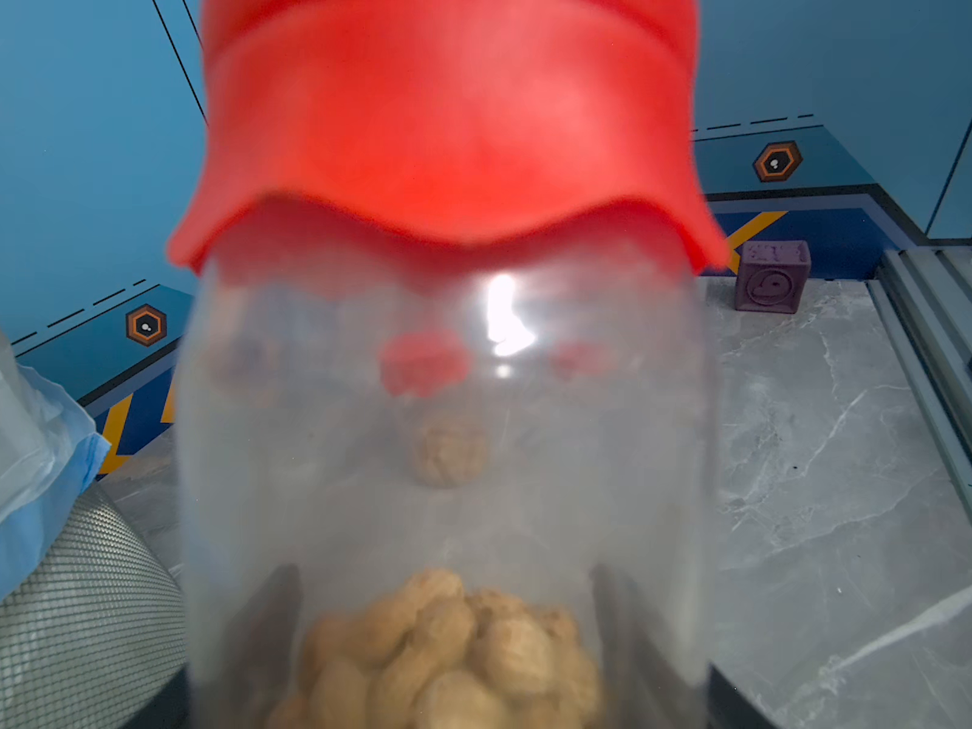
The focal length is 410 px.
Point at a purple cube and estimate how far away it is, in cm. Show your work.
Position in the image: (776, 262)
Endpoints: (770, 311), (775, 242)
Span in pixels = sqrt((775 - 770)^2 + (311 - 242)^2) = 69 px
Real span ≈ 7.1 cm
Distance = focal length * real span / span in pixels = 410 * 7.1 / 69 = 42.2 cm
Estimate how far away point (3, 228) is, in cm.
38.8
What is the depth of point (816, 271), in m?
0.531
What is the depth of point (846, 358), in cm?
37.2
